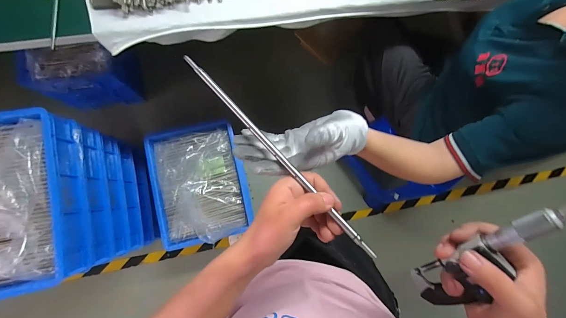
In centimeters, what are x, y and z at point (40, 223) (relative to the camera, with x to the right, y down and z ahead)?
(-53.9, 14.3, 59.6)

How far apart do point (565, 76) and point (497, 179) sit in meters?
1.084

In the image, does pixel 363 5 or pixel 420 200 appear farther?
pixel 420 200

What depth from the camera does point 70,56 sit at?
3.128ft

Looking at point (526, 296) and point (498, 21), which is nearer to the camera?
point (526, 296)

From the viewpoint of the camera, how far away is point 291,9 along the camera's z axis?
0.575 m

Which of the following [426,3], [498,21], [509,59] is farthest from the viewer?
[426,3]

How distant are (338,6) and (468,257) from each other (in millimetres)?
538

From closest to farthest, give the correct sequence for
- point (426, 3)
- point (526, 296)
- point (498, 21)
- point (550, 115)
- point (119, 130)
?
point (526, 296)
point (550, 115)
point (498, 21)
point (426, 3)
point (119, 130)

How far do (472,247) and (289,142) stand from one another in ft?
0.660

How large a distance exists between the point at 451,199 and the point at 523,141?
1.011 metres

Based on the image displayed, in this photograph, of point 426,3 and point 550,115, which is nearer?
point 550,115

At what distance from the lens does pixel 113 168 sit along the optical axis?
902mm

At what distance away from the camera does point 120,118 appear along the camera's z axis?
119.2cm

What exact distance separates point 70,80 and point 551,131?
49.23 inches

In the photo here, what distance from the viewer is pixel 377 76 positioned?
0.770 m

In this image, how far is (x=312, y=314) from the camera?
30.1 centimetres

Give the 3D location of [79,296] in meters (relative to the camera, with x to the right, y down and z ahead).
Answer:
(-0.883, 0.596, 1.162)

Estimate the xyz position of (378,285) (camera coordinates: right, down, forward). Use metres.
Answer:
(0.143, 0.191, 0.404)

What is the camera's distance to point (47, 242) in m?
0.609

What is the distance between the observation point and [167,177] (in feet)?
3.049

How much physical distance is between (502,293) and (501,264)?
0.031 m

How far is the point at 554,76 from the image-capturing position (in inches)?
15.55
